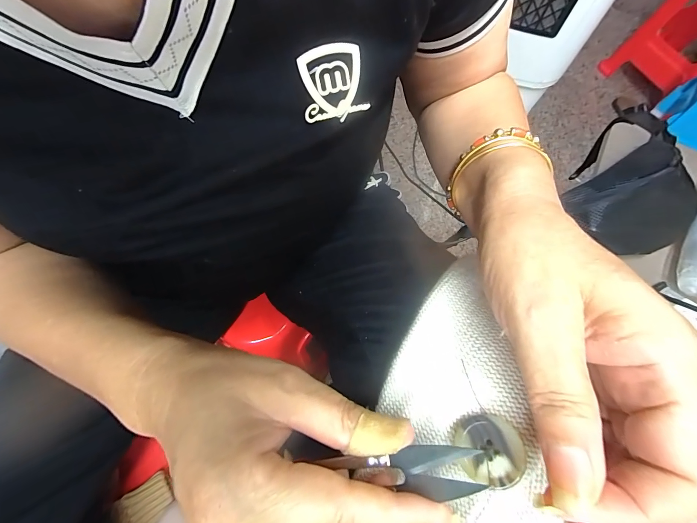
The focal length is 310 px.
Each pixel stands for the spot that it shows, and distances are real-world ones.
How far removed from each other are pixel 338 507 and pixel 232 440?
0.044 metres

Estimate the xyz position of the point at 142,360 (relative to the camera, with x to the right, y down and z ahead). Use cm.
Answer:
(-10.2, 4.9, 15.6)

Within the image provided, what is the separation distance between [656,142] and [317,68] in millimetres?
710

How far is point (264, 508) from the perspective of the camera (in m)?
0.105

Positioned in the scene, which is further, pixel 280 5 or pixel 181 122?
pixel 181 122

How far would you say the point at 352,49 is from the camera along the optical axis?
0.544 feet

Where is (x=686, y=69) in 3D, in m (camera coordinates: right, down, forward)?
(1.223, -0.695, 1.138)

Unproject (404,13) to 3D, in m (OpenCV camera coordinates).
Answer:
(0.028, -0.123, 0.156)

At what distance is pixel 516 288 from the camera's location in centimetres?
12.1

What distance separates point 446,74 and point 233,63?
0.164 meters

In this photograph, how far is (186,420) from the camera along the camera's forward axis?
126 mm

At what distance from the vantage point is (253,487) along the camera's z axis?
107mm

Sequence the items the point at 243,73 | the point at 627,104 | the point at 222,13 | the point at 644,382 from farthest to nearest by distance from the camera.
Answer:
the point at 627,104, the point at 243,73, the point at 222,13, the point at 644,382

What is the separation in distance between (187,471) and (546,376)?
0.430 feet

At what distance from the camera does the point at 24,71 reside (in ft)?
0.424

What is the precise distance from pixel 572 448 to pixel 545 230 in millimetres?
78

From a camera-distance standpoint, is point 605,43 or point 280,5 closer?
point 280,5

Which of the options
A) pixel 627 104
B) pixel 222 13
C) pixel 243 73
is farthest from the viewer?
pixel 627 104

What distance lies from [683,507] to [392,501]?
0.283 feet

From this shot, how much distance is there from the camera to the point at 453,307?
0.173 meters

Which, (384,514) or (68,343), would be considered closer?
(384,514)

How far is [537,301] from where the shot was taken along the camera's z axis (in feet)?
0.374

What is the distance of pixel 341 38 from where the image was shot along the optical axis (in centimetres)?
16.1
